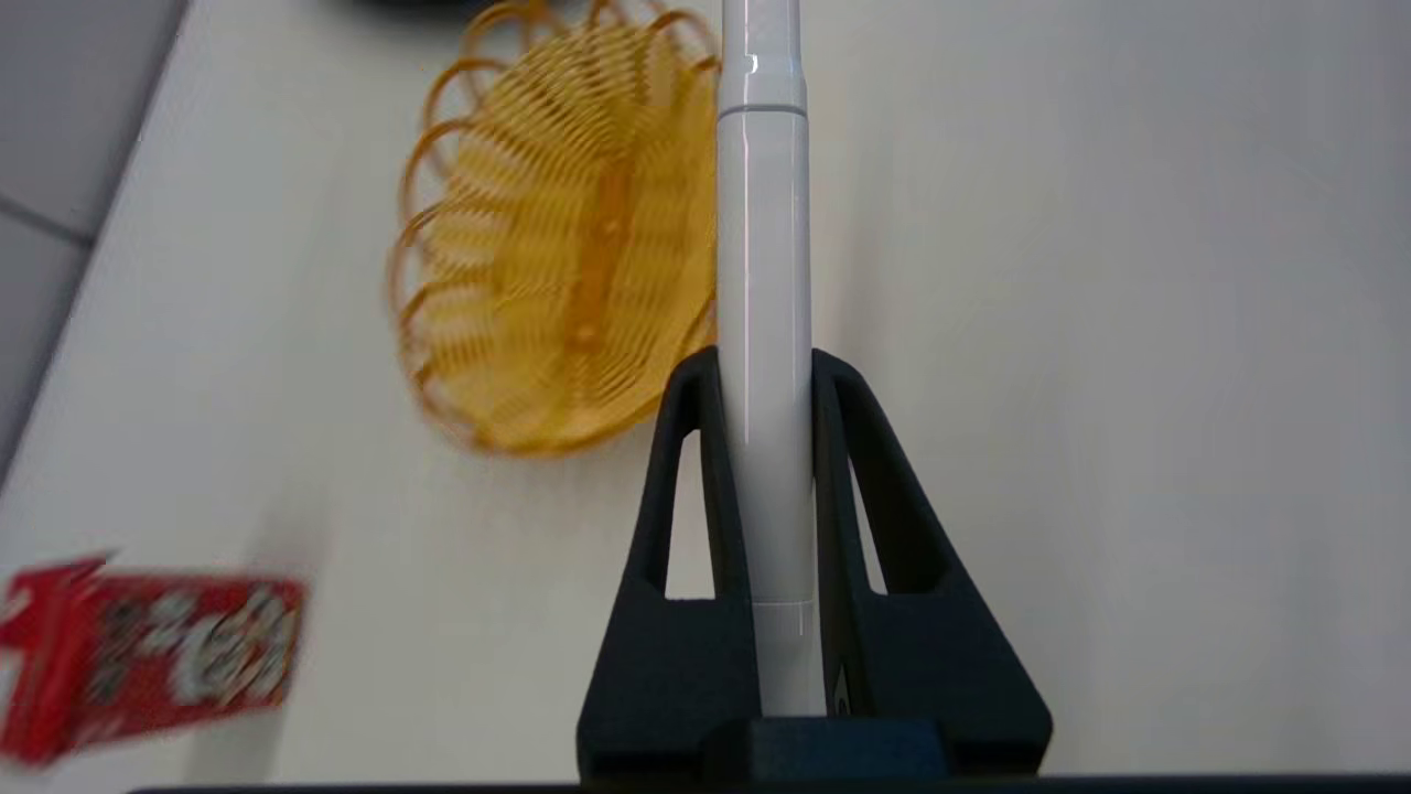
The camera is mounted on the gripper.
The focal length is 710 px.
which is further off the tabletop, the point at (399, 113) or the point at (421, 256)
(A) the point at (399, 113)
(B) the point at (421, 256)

(B) the point at (421, 256)

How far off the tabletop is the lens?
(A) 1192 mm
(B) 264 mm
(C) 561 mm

(B) 264 mm

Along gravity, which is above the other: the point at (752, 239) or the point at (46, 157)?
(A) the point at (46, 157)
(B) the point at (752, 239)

(B) the point at (752, 239)

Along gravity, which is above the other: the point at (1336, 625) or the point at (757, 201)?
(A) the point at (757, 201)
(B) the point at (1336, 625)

(A) the point at (757, 201)

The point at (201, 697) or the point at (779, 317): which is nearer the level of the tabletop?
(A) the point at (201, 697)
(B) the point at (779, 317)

(A) the point at (201, 697)

